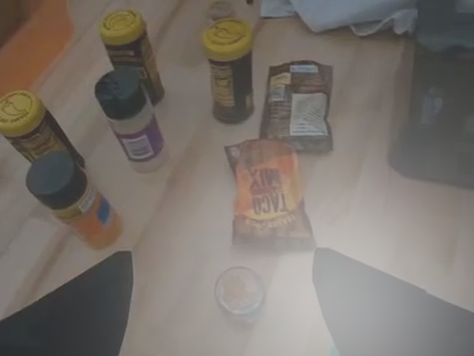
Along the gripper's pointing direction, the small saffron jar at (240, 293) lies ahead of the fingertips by 13.8 cm.
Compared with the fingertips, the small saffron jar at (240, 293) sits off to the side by 2.8 cm to the right.
